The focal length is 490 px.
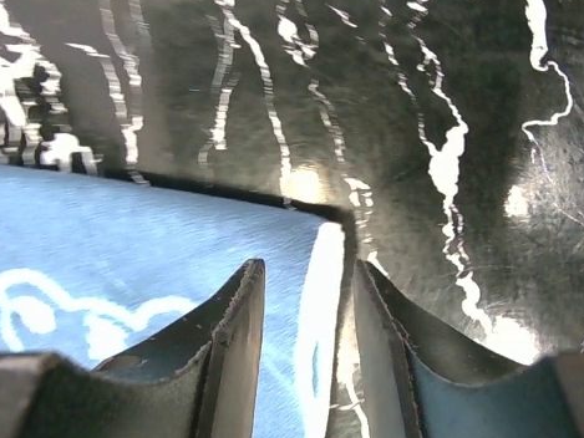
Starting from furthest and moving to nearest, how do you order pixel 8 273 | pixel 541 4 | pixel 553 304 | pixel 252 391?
pixel 8 273 → pixel 553 304 → pixel 541 4 → pixel 252 391

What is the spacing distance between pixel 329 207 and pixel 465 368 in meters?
0.145

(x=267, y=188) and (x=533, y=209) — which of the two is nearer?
(x=533, y=209)

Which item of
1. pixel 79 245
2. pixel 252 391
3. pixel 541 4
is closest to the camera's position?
pixel 252 391

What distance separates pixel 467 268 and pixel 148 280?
0.493 ft

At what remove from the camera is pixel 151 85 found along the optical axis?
0.745 ft

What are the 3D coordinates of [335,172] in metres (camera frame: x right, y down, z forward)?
(0.019, -0.020, 0.206)

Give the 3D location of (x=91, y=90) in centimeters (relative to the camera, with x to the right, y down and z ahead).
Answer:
(-9.7, -6.3, 24.0)

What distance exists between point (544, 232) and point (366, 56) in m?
0.097

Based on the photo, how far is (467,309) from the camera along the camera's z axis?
200mm

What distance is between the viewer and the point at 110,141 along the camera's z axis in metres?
0.243

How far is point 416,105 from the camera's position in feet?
0.614

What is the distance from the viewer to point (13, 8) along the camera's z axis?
244 mm

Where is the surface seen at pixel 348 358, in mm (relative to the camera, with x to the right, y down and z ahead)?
(26, 65, 226)

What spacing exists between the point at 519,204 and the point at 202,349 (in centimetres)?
14.6

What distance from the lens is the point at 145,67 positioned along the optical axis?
0.741ft

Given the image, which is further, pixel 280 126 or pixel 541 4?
pixel 280 126

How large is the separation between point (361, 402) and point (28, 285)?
0.191 m

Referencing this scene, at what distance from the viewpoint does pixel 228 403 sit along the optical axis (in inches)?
3.48

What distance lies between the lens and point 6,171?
263 millimetres

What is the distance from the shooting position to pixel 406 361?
7.5cm

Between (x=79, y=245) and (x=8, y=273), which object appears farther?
(x=8, y=273)
